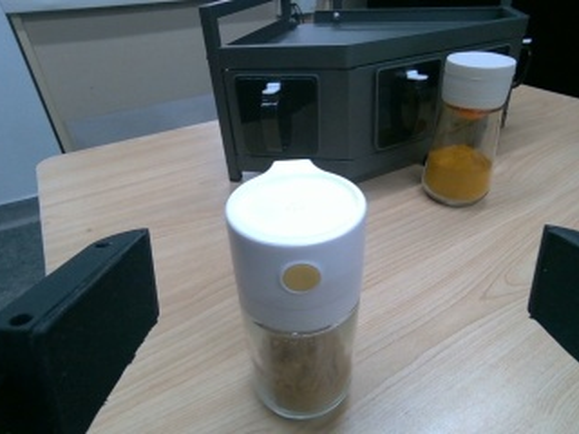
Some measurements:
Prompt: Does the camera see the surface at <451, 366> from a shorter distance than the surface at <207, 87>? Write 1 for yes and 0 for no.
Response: 1

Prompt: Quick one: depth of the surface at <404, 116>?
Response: 46.6 centimeters

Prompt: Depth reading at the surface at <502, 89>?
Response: 39.3 centimeters

